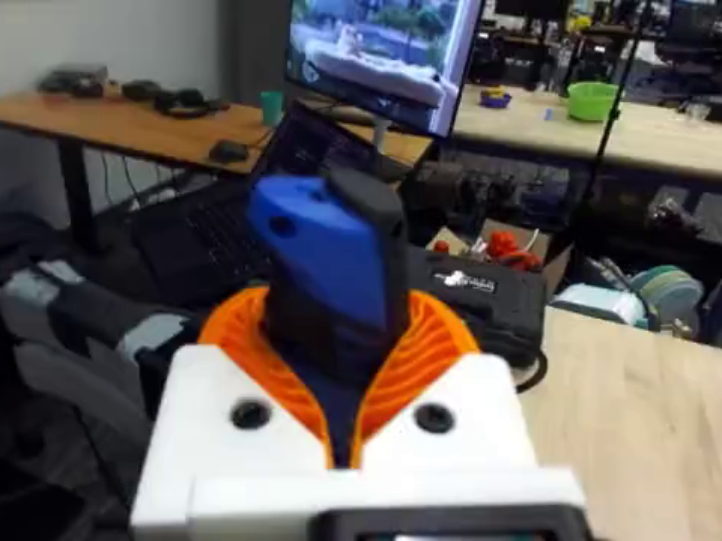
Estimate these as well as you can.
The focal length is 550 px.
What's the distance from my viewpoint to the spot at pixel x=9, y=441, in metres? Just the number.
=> 1.474
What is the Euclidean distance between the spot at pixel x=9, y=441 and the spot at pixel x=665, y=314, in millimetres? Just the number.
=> 1642
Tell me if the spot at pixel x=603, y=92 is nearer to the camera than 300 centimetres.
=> yes
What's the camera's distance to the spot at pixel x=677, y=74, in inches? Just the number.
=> 205.4
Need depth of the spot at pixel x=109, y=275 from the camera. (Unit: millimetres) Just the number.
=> 2154
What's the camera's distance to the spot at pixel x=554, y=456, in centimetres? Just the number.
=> 62.4
